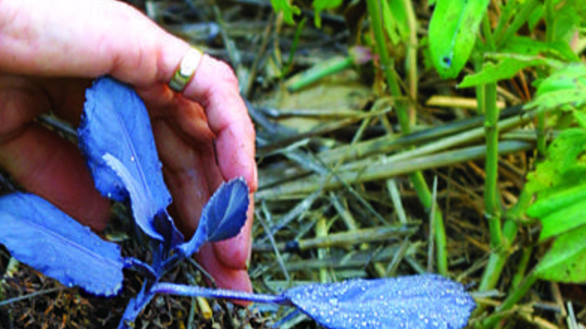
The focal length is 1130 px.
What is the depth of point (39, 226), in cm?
36.7
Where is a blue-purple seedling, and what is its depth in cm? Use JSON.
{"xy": [217, 222], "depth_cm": 36.8}
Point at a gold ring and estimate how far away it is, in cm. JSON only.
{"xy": [186, 69], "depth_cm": 39.7}
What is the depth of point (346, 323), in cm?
35.9
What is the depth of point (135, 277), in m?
0.39
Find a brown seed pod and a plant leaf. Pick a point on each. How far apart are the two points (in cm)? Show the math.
Brown seed pod: at (54, 310), depth ~ 38.8 cm
Plant leaf: at (387, 308), depth ~ 36.6 cm
Offset across the image ~ 11.1 cm
Depth offset = 38.8 - 36.6 = 2.2 cm
Distance = sqrt(offset across the image**2 + depth offset**2) = sqrt(11.1**2 + 2.2**2) = 11.3 cm
